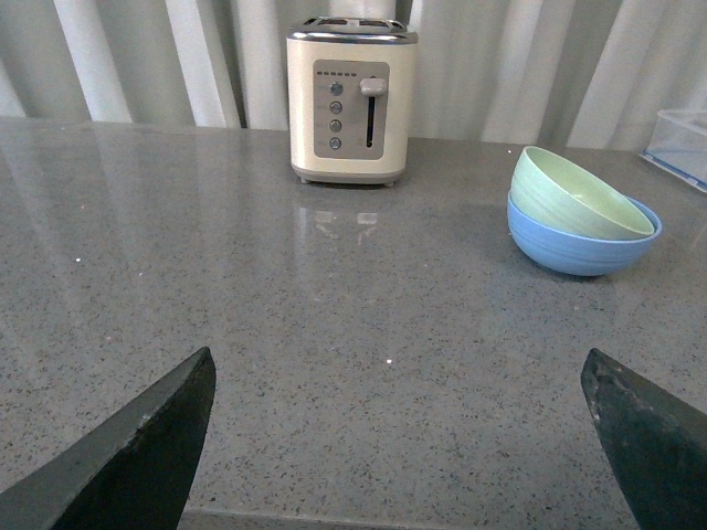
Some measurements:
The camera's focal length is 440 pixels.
(1) How much farther away does pixel 613,24 sit than pixel 139,451?
a. 124 millimeters
b. 272 millimeters
c. 598 millimeters
Solution: c. 598 millimeters
(2) Estimate the distance from the camera to pixel 238,324.
a. 543 millimeters
b. 209 millimeters
c. 877 millimeters
d. 337 millimeters
Solution: d. 337 millimeters
(3) quick q: pixel 113,242 under 600 millimeters from the cam?
a. Yes
b. No
Solution: a. Yes
(4) distance from camera to pixel 105,493?
a. 63 millimeters
b. 37 millimeters
Solution: a. 63 millimeters
(5) How far away does pixel 41,412 sit from the point where this was shot?
a. 262 millimeters
b. 514 millimeters
c. 133 millimeters
d. 68 millimeters
Solution: a. 262 millimeters
(6) What depth would a depth sensor at the camera report for pixel 677,475?
a. 75 millimeters
b. 16 millimeters
c. 34 millimeters
Solution: a. 75 millimeters
(7) Pixel 613,24 to pixel 113,242, how far?
a. 763 millimeters
b. 405 millimeters
Solution: a. 763 millimeters
(8) Length of the straight line joining pixel 41,412 and pixel 238,324?
a. 216 millimeters
b. 132 millimeters
c. 80 millimeters
Solution: b. 132 millimeters
